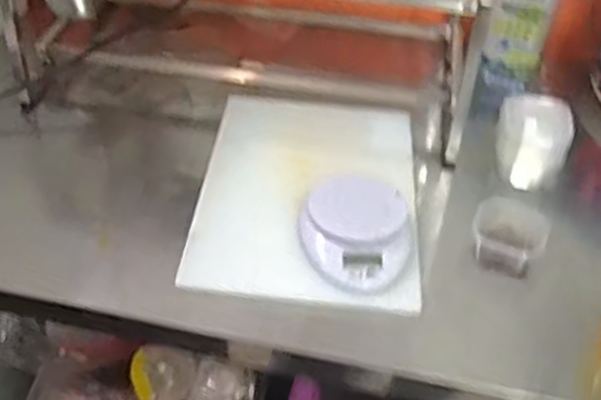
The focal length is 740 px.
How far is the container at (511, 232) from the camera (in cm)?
81.7
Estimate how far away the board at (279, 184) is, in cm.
87.4
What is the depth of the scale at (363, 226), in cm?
79.3
